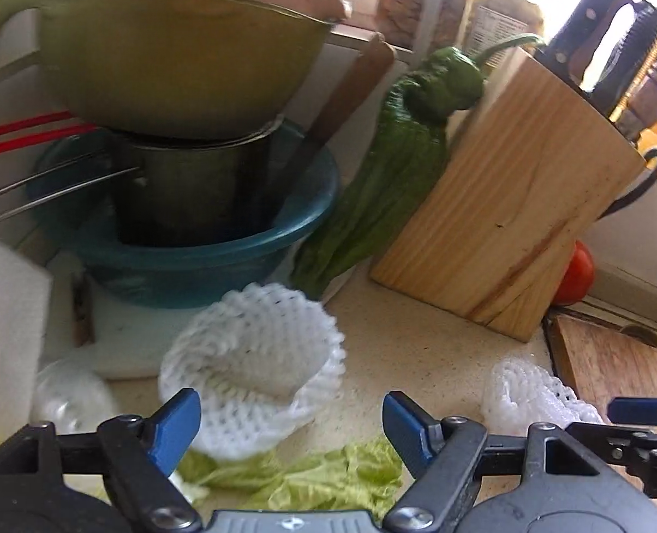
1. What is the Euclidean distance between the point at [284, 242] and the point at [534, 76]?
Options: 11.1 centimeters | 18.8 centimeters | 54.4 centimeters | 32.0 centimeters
18.8 centimeters
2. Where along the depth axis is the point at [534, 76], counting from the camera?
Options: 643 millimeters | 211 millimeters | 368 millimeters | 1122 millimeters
211 millimeters
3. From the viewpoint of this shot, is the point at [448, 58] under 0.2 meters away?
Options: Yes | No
No
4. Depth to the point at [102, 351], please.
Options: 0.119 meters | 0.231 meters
0.231 meters
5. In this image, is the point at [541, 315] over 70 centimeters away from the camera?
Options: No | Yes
No
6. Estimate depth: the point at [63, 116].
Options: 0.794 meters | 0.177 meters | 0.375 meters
0.177 meters
